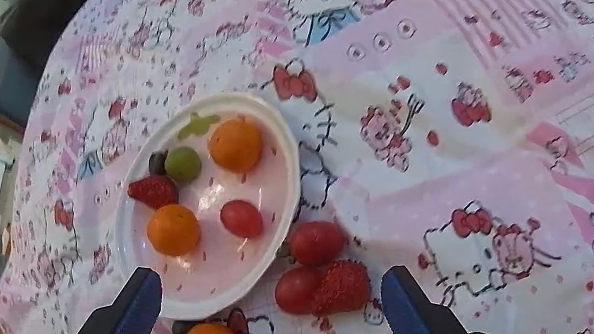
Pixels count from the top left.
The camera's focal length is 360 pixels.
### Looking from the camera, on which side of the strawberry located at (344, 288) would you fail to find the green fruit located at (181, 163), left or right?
right

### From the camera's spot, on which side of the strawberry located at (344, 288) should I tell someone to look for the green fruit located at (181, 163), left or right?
left

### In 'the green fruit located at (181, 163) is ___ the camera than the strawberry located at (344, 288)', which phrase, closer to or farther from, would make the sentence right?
farther from

